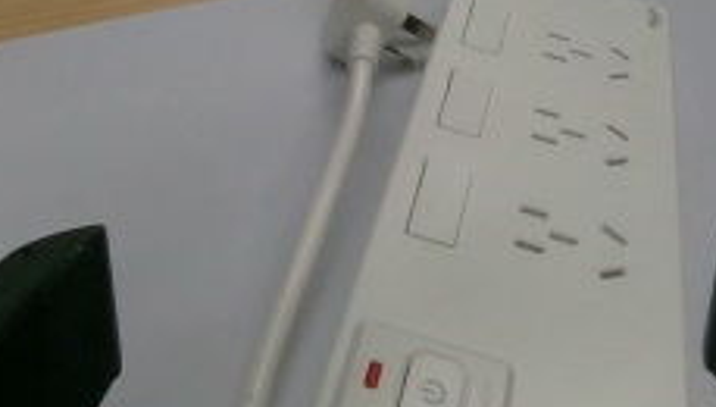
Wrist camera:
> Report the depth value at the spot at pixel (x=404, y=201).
189 mm
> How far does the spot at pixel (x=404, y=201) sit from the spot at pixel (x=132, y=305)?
80 mm
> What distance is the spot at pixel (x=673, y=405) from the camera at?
162 mm
